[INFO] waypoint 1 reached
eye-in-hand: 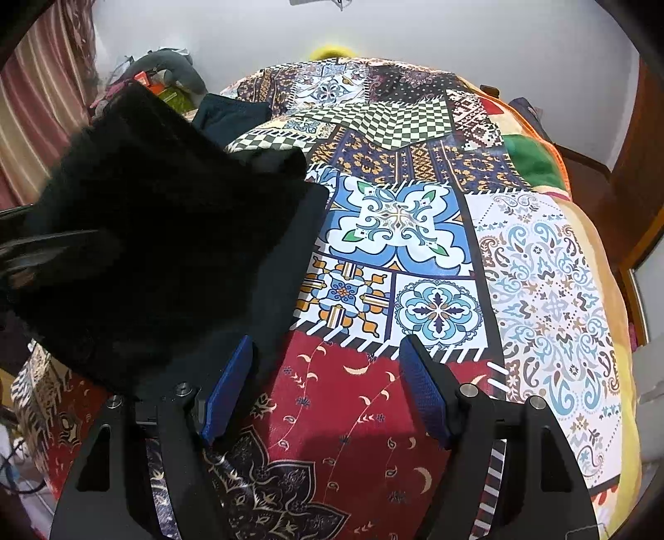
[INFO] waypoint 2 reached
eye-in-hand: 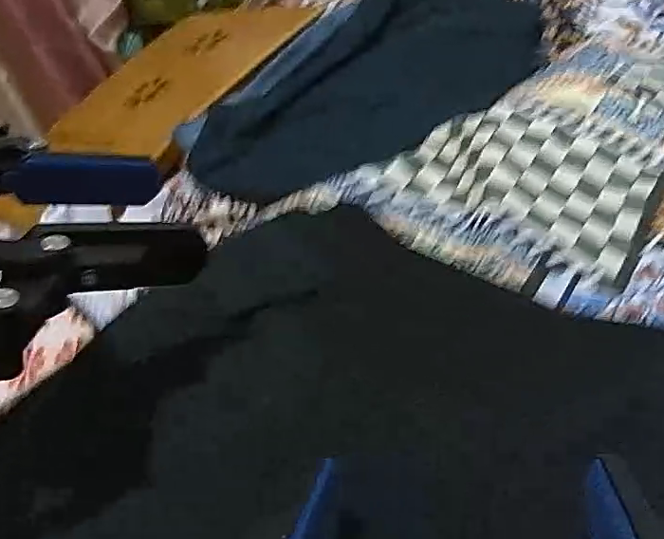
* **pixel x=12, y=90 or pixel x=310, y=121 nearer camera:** Pixel x=310, y=121.
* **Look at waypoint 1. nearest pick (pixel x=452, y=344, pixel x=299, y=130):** Pixel x=452, y=344.
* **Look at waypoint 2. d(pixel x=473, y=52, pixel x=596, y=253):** 30 cm.
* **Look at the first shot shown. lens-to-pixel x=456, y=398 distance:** 7 cm.
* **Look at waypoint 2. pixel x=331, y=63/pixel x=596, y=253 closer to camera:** Pixel x=596, y=253.
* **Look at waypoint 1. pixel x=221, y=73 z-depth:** 114 cm.
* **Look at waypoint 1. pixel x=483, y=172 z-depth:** 25 cm.
